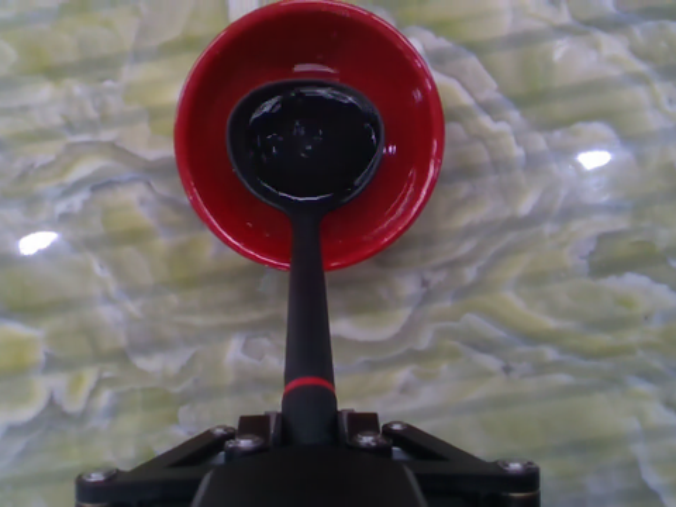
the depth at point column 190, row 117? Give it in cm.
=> 38.6 cm
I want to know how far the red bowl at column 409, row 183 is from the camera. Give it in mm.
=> 398 mm
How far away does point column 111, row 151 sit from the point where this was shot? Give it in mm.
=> 438 mm
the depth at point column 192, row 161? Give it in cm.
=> 38.8 cm
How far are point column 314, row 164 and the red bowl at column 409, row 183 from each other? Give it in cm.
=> 10.5 cm
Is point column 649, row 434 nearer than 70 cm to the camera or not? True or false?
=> true
